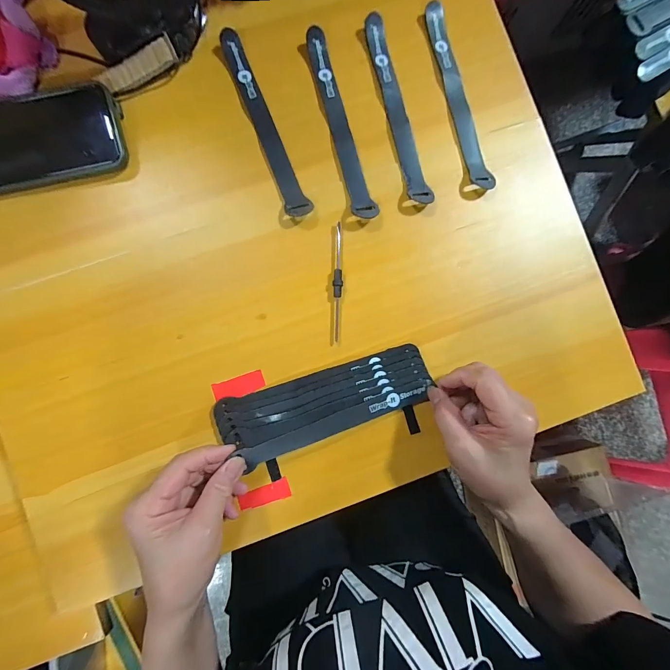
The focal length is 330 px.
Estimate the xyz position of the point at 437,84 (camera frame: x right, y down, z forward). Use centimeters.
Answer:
(10.4, -25.2, 32.9)

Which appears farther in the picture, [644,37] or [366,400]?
[644,37]

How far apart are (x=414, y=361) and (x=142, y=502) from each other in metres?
0.248

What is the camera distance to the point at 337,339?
0.314m

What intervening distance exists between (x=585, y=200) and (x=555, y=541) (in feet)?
3.250

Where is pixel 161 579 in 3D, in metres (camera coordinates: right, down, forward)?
(-0.120, 0.170, 0.226)

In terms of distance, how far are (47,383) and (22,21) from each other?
0.332 metres

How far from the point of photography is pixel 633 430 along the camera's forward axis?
91.2 centimetres

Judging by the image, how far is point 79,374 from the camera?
305mm

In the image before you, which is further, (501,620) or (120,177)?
(120,177)

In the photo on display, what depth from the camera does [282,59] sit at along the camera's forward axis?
328 millimetres

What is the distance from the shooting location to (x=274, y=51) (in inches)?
12.94

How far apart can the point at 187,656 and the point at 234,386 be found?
0.676 ft

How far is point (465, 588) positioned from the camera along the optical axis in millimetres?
269

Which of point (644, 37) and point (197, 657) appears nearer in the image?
point (197, 657)

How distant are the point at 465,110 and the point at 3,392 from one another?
1.680ft

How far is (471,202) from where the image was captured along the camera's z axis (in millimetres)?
329

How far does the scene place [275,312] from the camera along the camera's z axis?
1.042 ft

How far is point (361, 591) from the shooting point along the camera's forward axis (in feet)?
0.971

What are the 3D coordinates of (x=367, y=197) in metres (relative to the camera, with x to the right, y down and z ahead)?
(0.032, -0.134, 0.318)

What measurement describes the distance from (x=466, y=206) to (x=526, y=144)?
8.8 cm
